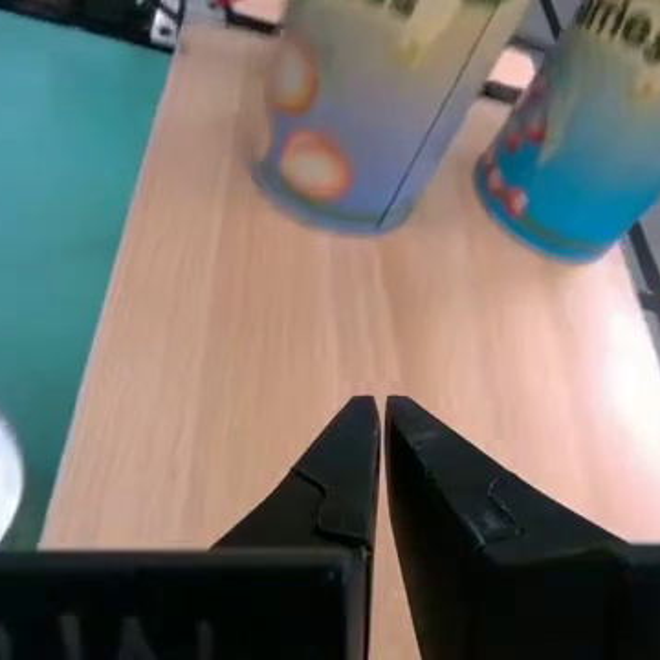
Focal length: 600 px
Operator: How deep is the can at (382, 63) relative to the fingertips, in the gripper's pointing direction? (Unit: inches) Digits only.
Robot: 3.5
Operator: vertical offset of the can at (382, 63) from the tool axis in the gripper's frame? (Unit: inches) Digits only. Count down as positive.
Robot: -2.6
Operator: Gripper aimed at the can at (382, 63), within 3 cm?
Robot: no
